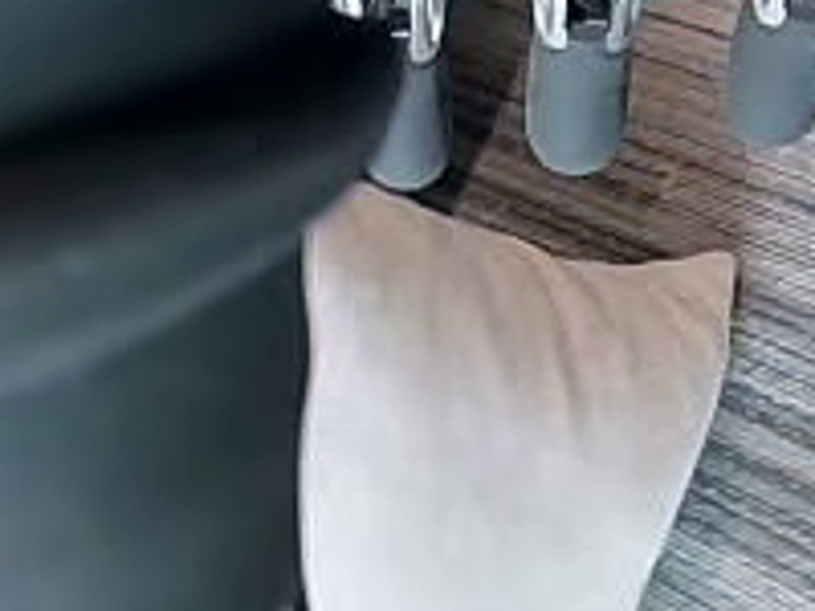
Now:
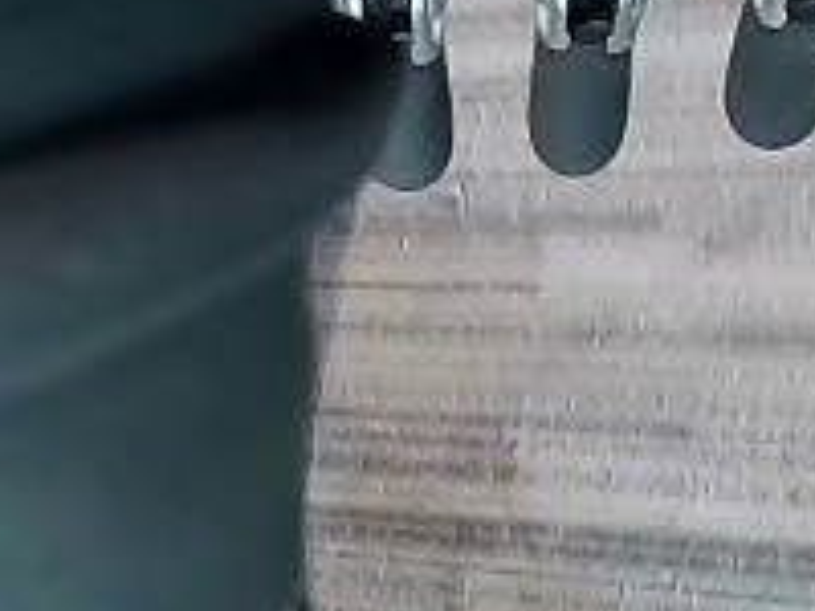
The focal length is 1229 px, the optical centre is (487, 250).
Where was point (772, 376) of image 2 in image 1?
out of view
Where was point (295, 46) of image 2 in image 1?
on the gripper
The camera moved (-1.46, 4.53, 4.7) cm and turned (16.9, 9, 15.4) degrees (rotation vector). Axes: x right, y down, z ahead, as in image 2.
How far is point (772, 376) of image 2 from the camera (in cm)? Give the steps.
In image 1: out of view, so can't triangulate
Estimated depth ~ 56.2 cm
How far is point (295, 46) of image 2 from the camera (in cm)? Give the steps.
In image 1: it moves with the camera, so can't triangulate
Estimated depth ~ 5.9 cm
